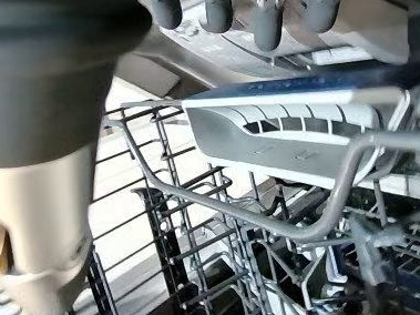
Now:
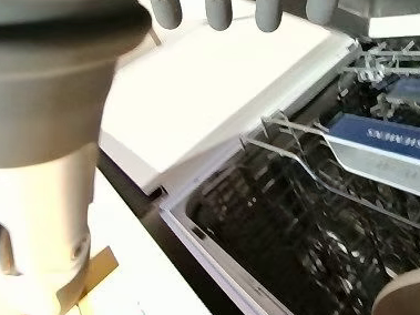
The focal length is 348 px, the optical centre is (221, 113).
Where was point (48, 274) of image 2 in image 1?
moved
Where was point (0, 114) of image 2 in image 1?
on the gripper
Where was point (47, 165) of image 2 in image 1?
on the gripper
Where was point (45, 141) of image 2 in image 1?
on the gripper
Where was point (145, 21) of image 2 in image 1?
on the gripper
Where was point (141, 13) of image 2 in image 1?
on the gripper
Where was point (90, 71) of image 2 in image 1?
on the gripper
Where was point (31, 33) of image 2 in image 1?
on the gripper
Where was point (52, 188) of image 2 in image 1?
on the gripper
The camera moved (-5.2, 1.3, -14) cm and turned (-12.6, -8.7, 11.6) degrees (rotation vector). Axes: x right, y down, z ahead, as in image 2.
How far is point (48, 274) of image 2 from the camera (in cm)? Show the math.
In image 1: it moved, so can't triangulate
Estimated depth ≈ 10.9 cm
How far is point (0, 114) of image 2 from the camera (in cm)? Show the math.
In image 1: it moves with the camera, so can't triangulate
Estimated depth ≈ 6.1 cm
